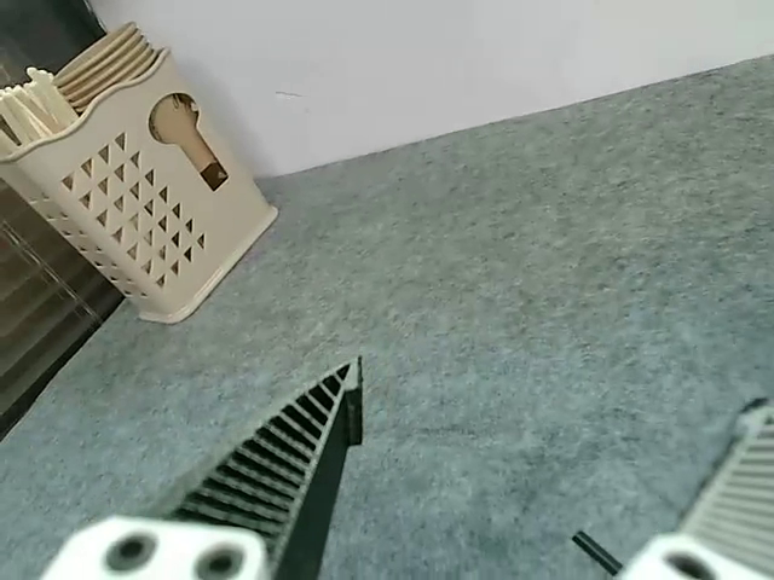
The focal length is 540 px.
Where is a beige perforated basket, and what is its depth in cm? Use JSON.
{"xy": [134, 181], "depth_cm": 38.2}
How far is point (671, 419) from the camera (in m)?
0.199
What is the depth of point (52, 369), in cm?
47.4
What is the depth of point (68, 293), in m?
0.498
